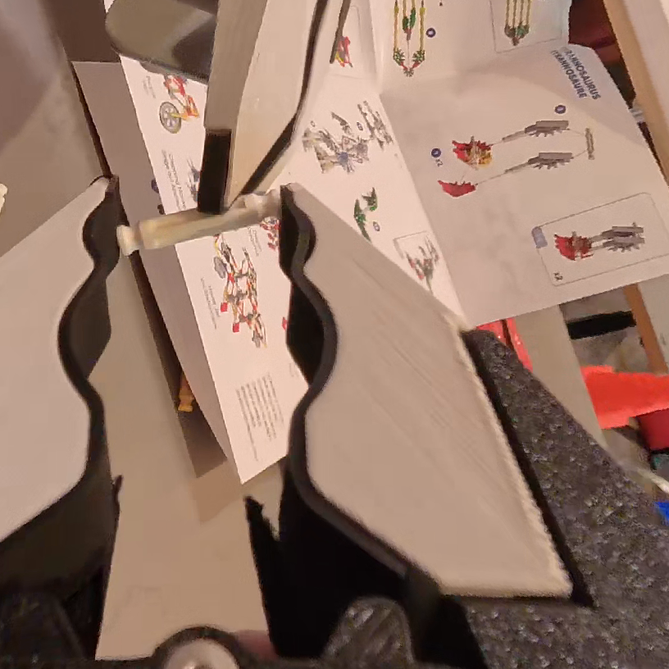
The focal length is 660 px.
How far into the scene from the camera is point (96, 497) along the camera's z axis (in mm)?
72

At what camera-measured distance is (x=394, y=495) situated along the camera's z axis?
0.075 m

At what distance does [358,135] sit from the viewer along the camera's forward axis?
1.444 ft

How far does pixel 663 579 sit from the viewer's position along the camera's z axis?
7.3 centimetres

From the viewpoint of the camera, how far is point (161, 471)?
257mm

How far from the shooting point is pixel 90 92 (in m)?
0.258

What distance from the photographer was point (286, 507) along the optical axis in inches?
3.16

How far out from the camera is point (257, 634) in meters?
0.284
